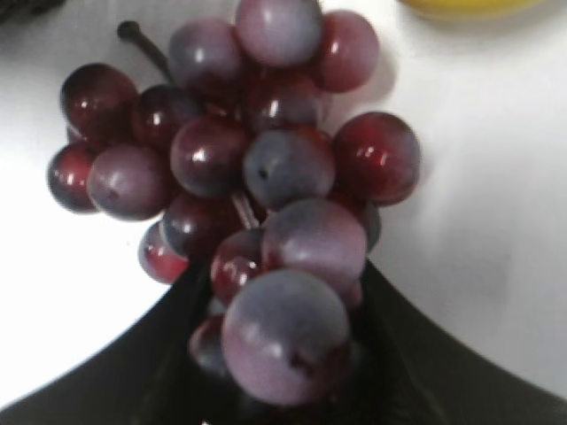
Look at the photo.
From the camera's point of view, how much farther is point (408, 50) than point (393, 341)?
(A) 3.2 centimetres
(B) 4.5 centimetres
(B) 4.5 centimetres
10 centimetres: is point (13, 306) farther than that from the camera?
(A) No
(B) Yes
(B) Yes
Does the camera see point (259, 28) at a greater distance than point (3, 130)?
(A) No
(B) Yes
(A) No
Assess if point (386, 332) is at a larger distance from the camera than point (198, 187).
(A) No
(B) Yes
(A) No
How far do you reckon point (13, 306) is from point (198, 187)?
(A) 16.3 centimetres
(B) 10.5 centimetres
(B) 10.5 centimetres
